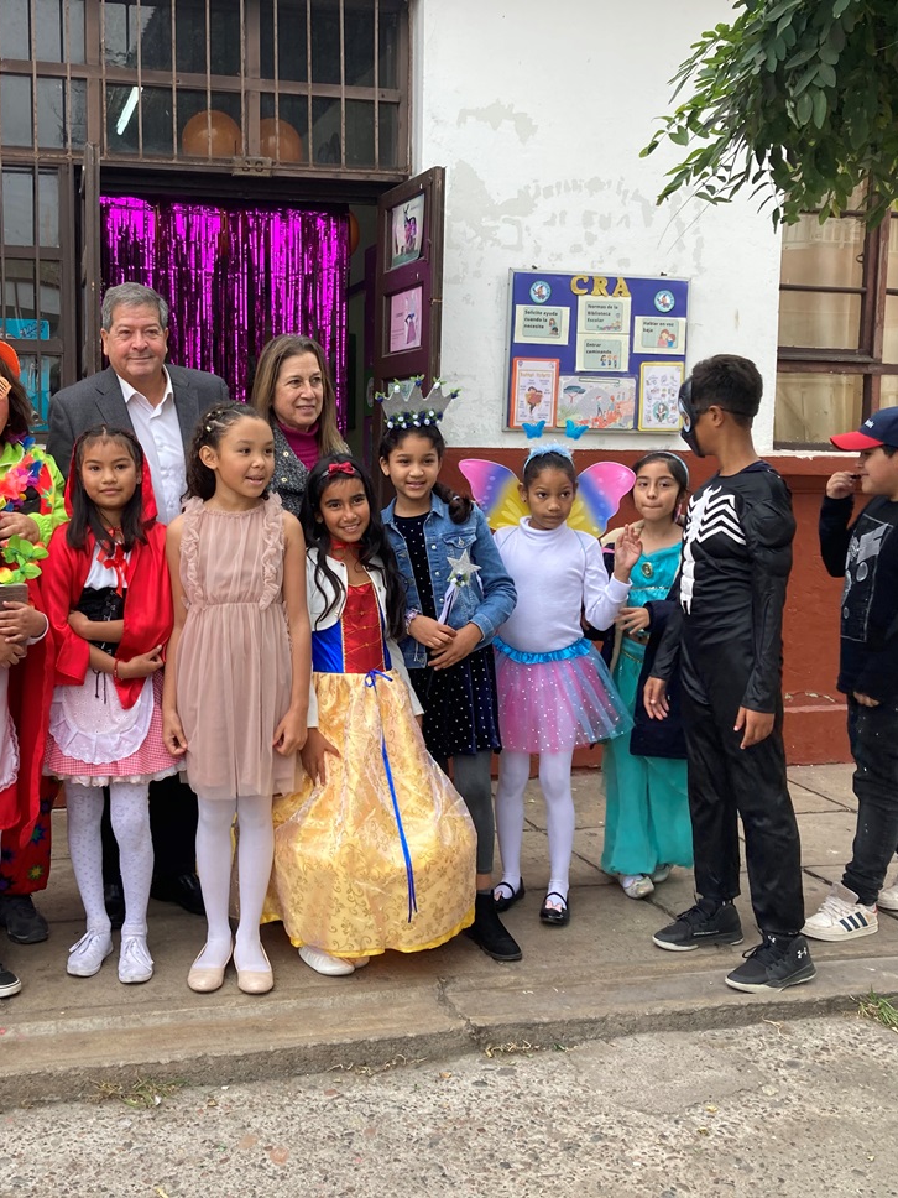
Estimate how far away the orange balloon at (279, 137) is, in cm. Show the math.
Opposite edges: (279, 118), (279, 162)
Real size ≈ 20.5 cm
Size in the image = 162 − 118 = 44 px
Focal length ≈ 1180 px
Distance = focal length × real size / size in the image = 1180 × 20.5 / 44 = 549.8 cm
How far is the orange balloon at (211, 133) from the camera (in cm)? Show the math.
Opposite edges: (181, 133), (241, 133)
Real size ≈ 27.1 cm
Size in the image = 241 − 181 = 60 px
Distance = focal length × real size / size in the image = 1180 × 27.1 / 60 = 533.0 cm
